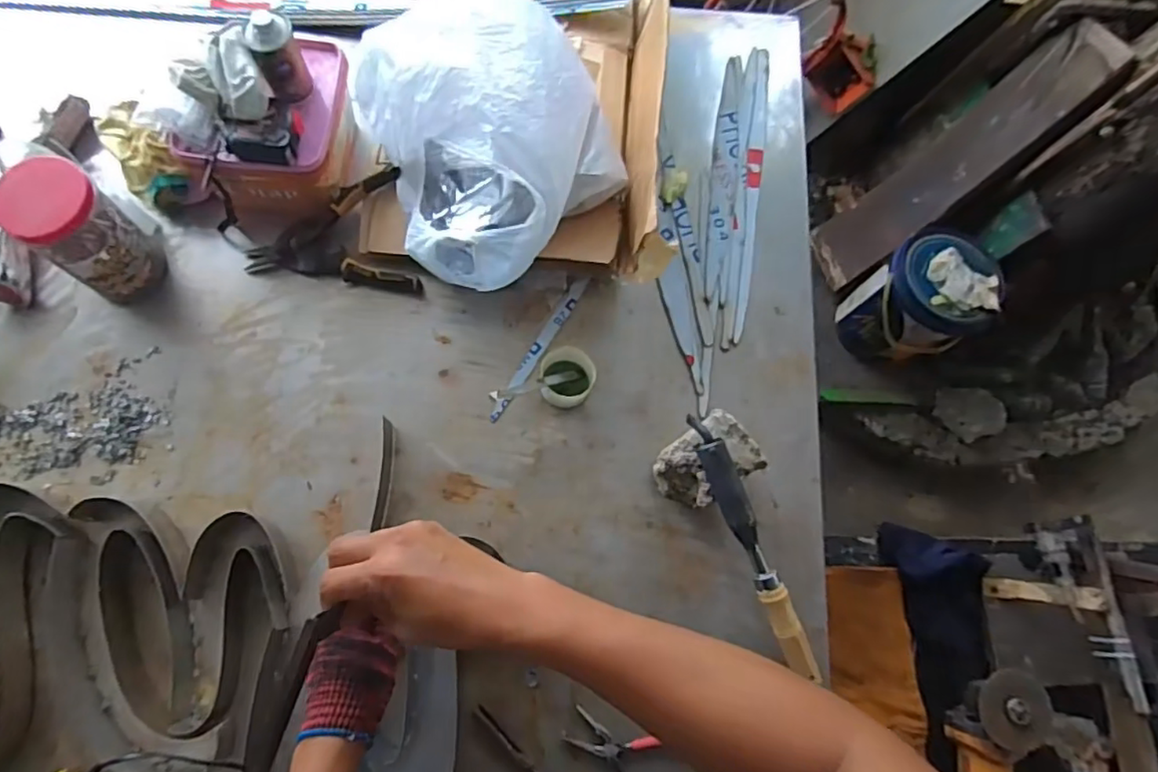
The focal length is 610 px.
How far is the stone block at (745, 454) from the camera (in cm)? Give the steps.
Edges: (661, 495), (749, 435)
Physical span ≈ 12.7 cm
Span in pixels = √((749 - 661)² + (495 - 435)²) = 107 px
Depth = focal length × physical span / span in pixels = 610 × 12.7 / 107 = 72.4 cm
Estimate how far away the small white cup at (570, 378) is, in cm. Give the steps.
Edges: (566, 346), (566, 410)
Physical span ≈ 8.0 cm
Span in pixels = 410 - 346 = 64 px
Depth = focal length × physical span / span in pixels = 610 × 8.0 / 64 = 76.2 cm
